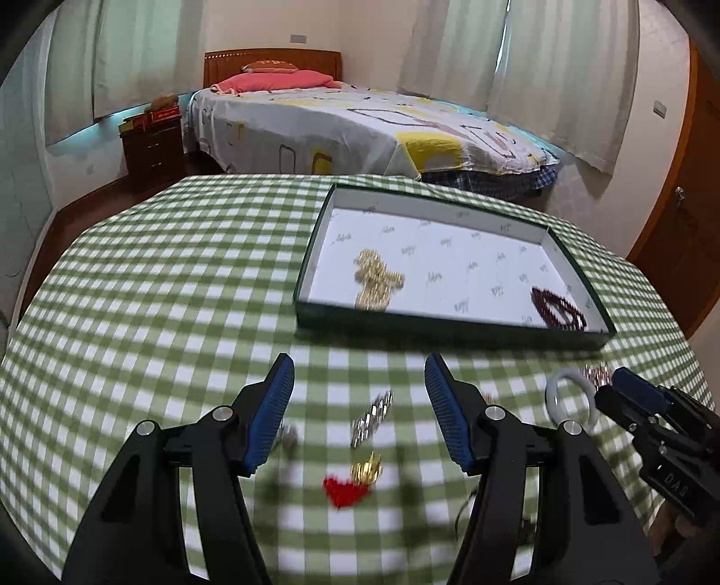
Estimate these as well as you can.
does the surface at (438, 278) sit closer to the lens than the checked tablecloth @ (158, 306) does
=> No.
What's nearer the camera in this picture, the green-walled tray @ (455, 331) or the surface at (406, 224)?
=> The green-walled tray @ (455, 331) is in front.
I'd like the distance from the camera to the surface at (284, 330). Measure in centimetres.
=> It's 20.9 centimetres away.
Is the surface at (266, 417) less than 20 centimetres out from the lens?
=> Yes.
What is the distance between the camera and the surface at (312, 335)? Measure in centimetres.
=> Maybe 20.9 centimetres.
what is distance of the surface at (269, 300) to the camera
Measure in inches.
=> The surface at (269, 300) sits about 9.0 inches away.
